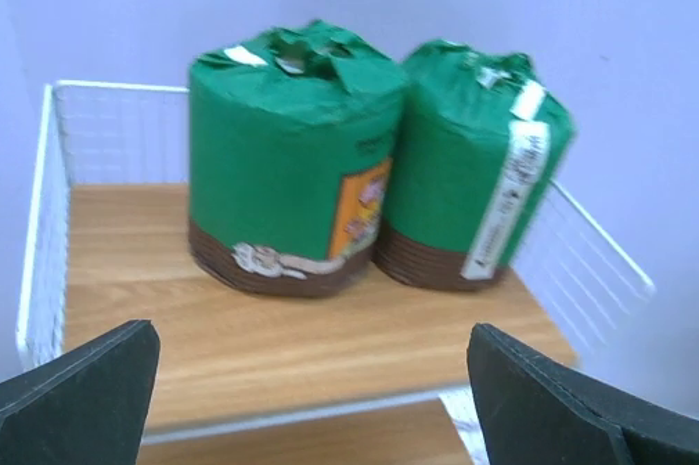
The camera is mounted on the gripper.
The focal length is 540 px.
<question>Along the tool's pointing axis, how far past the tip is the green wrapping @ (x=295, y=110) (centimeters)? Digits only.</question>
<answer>13.3</answer>
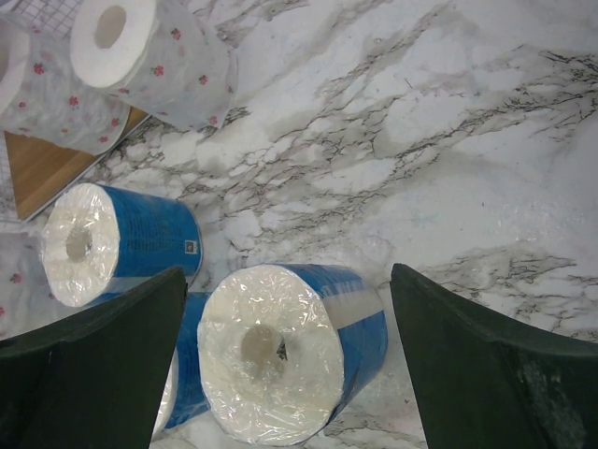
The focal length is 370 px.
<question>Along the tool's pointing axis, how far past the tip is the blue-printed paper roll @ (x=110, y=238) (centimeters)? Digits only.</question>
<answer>10.7</answer>
